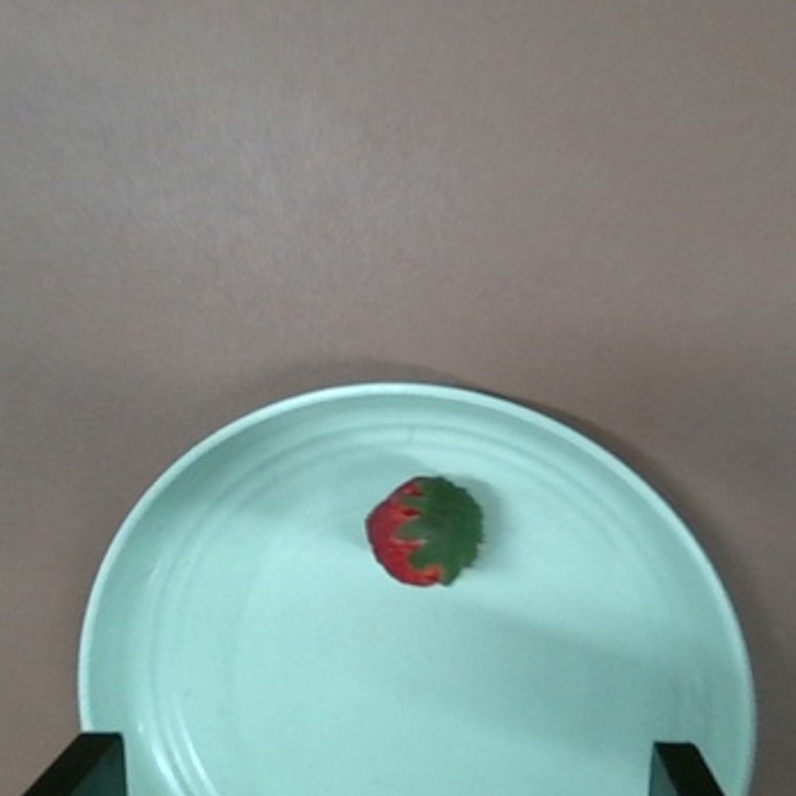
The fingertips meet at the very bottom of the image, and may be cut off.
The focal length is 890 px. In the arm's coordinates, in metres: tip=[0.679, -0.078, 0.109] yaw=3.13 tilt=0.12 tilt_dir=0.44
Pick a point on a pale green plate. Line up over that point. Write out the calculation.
Pale green plate: at (242, 661)
Spot straight below the gripper: (449, 609)
Error right in the image ~ -0.067 m
Error up in the image ~ -0.019 m
Image right, in the arm's axes = (cos(yaw), sin(yaw)) = (cos(3.13), sin(3.13)) = (-1.000, 0.012)
Image up, in the arm's axes = (-sin(yaw), cos(yaw)) = (-0.012, -1.000)
Move = error right * image right + error up * image up = -0.067 * (-1.000, 0.012) + (-0.019) * (-0.012, -1.000) = (0.067, 0.018) m
Goal = tip + move = (0.679, -0.078) + (0.067, 0.018) = (0.746, -0.060) m
Distance to move = sqrt(0.067**2 + 0.018**2) = 0.069 m
Lined up before moving (within 0.02 m)? 0.069 >= 0.02, so no
